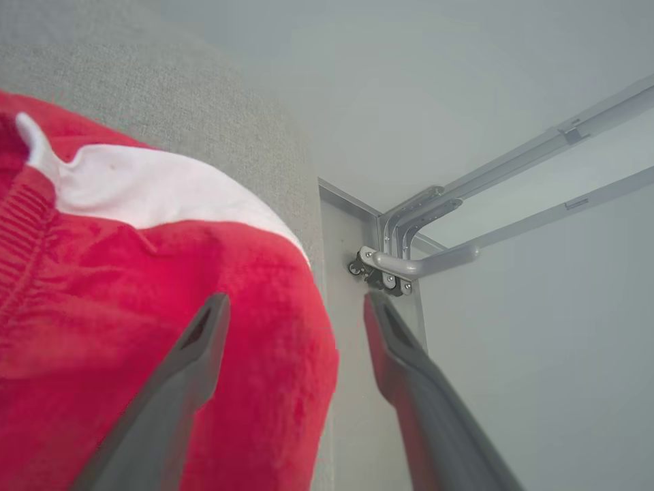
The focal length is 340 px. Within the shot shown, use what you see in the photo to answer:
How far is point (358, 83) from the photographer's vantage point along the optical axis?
58.9 cm

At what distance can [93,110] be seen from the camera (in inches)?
6.85

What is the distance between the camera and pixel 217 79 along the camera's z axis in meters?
0.26

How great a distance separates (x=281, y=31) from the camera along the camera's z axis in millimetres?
509

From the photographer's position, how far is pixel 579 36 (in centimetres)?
50.4

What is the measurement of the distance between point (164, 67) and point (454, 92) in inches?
20.23

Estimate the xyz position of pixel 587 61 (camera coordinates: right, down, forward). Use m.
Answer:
(0.394, -0.279, 0.532)

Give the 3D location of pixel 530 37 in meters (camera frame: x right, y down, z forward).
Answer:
(0.298, -0.305, 0.512)

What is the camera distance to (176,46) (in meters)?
0.24

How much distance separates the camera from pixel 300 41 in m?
0.52

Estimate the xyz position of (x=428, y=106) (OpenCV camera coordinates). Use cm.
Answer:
(18.0, -24.9, 61.6)

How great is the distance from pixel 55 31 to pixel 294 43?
41.7 centimetres

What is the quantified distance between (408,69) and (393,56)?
0.04m

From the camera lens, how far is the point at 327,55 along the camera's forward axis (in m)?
0.55

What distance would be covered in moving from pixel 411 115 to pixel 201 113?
0.49m

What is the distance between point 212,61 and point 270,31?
30.2 centimetres

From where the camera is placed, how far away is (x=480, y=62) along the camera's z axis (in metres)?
0.55

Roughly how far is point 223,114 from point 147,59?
2.43 inches
